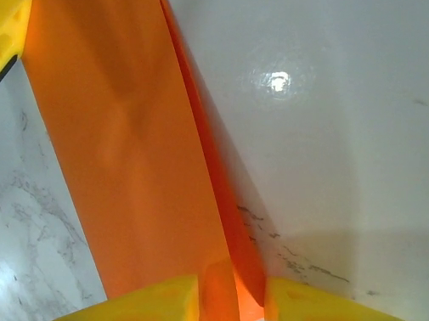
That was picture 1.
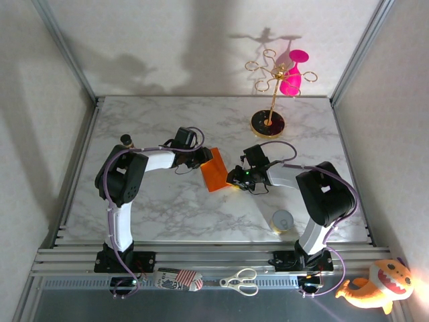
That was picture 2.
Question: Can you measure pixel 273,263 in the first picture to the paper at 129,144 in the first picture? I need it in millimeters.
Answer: I'd say 61 mm.

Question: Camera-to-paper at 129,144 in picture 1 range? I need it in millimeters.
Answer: Depth: 115 mm.

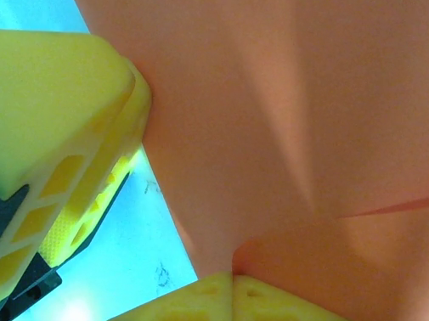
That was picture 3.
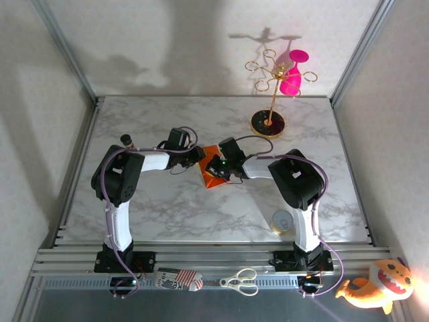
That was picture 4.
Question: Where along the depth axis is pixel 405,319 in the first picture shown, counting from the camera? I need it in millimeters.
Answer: The camera is 69 mm from pixel 405,319 in the first picture shown.

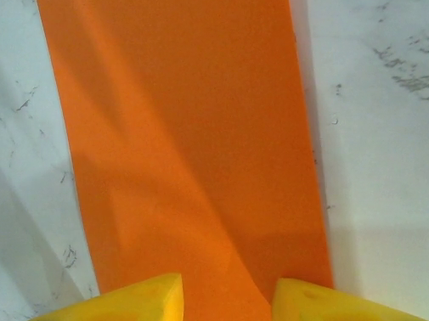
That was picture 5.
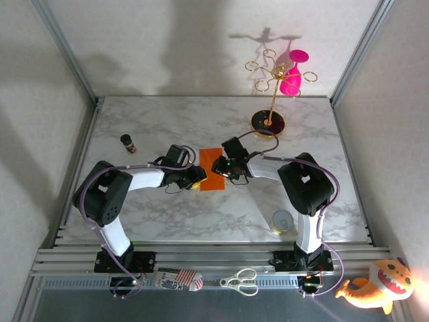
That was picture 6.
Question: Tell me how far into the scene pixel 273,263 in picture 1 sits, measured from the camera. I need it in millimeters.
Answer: It's 90 mm away.

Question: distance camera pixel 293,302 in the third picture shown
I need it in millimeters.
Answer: Roughly 72 mm.

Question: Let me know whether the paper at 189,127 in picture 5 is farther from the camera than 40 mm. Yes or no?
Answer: Yes

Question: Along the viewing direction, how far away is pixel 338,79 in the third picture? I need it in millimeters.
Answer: Its depth is about 55 mm.

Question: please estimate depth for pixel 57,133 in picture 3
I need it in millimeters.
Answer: Depth: 63 mm.

